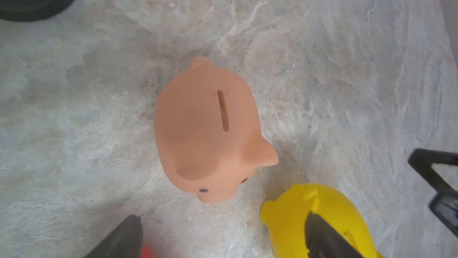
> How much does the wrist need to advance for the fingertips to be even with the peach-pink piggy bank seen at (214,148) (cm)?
6.9
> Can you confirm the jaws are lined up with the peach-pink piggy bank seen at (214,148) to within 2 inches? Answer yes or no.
yes
